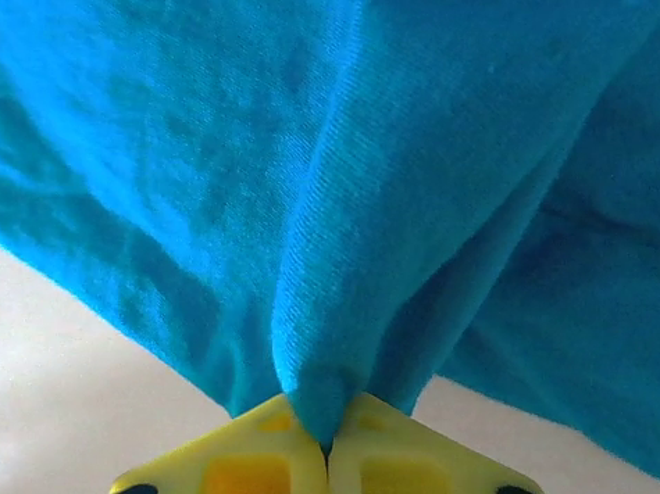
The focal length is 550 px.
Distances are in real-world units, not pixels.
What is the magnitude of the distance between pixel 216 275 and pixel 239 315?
1.1 cm

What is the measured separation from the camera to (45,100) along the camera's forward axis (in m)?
0.141

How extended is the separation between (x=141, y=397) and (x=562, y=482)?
0.434ft

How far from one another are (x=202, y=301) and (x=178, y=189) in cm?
2.8

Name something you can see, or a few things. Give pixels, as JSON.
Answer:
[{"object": "t-shirt", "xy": [295, 147]}]

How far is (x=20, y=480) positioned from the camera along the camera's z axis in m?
0.196

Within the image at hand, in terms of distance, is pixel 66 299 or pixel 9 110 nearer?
pixel 9 110

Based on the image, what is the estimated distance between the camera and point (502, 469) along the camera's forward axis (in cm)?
6.9

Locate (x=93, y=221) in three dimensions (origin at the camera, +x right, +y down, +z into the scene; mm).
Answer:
(-62, -7, 142)

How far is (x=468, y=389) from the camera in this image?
15.9cm

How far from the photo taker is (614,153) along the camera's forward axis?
13.2 cm

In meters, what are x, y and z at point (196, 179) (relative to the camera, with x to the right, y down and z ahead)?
(-0.032, -0.016, 0.128)

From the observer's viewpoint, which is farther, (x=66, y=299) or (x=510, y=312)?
(x=66, y=299)

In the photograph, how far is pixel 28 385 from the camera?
18.9 cm

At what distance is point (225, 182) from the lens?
0.126 m

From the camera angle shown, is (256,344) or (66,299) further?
(66,299)

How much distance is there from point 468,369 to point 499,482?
89 mm

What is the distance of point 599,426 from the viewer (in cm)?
14.9
